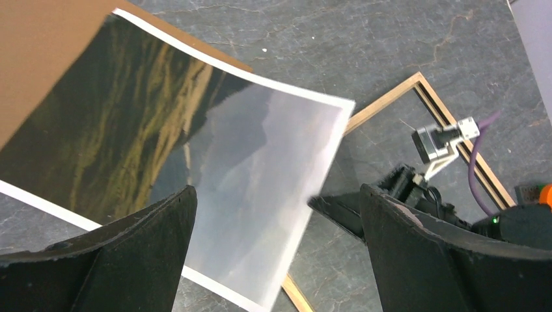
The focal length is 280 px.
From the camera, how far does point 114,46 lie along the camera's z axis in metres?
0.413

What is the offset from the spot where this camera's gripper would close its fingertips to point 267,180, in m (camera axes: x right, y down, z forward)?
(-0.018, 0.016, 0.273)

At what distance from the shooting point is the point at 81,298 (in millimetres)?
63

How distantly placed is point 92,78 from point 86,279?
423 millimetres

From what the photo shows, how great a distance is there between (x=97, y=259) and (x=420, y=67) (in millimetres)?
623

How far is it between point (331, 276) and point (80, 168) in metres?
0.383

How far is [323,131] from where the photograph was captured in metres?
0.451

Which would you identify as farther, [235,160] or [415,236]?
[235,160]

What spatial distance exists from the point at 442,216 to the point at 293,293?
226 millimetres

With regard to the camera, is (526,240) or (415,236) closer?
(415,236)

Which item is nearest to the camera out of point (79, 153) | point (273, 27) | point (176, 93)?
point (79, 153)

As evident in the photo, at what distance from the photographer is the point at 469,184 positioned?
0.528 m

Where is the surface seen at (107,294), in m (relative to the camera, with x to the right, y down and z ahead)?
(-0.045, 0.036, 0.072)

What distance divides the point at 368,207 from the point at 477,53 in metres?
0.666

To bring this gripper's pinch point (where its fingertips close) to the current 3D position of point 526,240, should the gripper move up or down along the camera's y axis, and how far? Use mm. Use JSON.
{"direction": "down", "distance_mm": 47}

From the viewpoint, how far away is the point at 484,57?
61.4cm

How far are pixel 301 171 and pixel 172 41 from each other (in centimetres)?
28.7

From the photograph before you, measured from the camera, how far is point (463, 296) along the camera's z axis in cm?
6.5

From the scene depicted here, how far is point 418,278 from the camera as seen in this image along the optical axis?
0.085 metres

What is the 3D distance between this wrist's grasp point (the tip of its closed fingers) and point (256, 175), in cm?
27.5

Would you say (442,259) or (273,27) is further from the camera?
(273,27)

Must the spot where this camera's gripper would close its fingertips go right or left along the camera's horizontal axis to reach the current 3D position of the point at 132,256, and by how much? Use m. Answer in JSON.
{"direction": "left", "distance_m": 0.043}

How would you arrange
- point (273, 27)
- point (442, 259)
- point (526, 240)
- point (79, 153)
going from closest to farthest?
1. point (442, 259)
2. point (526, 240)
3. point (79, 153)
4. point (273, 27)

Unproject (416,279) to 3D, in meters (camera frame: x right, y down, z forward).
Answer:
(0.042, 0.038, 0.086)

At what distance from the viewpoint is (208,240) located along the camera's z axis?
0.389 metres

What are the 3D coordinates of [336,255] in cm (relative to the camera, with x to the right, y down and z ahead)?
(8.7, 15.2, 43.4)

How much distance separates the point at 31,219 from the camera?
1.131 feet
